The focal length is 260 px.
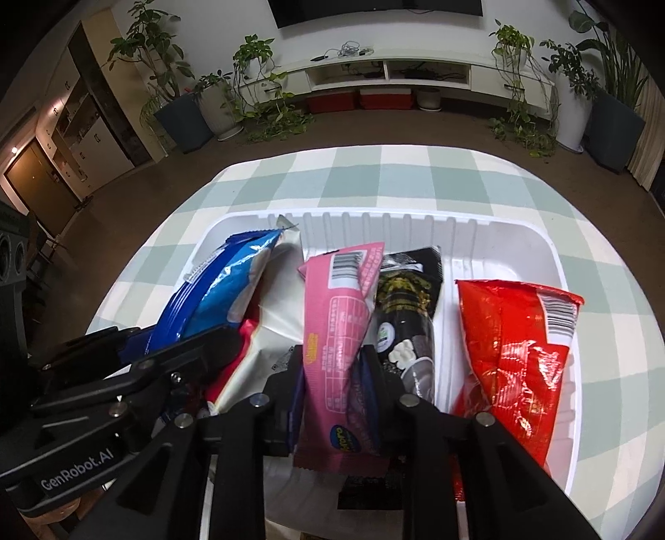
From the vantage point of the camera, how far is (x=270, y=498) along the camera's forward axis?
11.0cm

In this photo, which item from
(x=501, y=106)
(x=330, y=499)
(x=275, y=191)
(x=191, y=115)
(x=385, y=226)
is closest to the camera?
(x=330, y=499)

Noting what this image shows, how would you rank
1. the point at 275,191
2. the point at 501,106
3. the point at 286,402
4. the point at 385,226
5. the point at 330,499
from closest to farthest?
the point at 286,402 → the point at 330,499 → the point at 385,226 → the point at 275,191 → the point at 501,106

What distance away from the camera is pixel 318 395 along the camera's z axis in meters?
0.092

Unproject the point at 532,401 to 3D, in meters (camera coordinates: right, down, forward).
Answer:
(0.087, 0.050, 0.077)

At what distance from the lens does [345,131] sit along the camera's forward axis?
4.664 feet

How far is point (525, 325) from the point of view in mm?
96

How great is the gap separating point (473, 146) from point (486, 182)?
1295mm

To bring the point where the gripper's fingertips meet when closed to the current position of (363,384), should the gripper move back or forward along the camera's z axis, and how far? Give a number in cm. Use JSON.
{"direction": "back", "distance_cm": 3.7}

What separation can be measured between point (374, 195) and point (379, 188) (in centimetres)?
1.2

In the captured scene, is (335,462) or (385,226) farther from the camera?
(385,226)

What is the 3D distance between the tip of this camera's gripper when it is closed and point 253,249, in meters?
0.073

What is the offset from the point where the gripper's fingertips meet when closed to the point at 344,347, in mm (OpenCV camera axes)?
(3, -14, -36)

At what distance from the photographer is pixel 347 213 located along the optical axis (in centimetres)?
17.8

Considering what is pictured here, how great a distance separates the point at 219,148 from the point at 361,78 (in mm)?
1274

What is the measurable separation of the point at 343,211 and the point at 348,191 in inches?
2.99

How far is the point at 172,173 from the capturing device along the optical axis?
5.855 ft

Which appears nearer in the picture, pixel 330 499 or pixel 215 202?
pixel 330 499

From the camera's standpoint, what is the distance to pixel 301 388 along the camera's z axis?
8.7 cm

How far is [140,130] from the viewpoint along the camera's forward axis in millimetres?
1698

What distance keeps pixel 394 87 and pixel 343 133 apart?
0.563 metres

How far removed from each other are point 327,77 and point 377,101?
466 mm

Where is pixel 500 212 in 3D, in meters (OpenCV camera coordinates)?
(0.152, -0.068, 0.189)

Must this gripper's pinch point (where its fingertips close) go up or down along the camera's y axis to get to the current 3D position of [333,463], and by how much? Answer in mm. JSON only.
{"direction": "down", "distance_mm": 40}

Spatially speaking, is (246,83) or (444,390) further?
(246,83)

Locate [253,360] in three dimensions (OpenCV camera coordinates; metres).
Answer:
(-0.039, 0.036, 0.116)

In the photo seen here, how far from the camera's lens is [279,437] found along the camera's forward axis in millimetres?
63
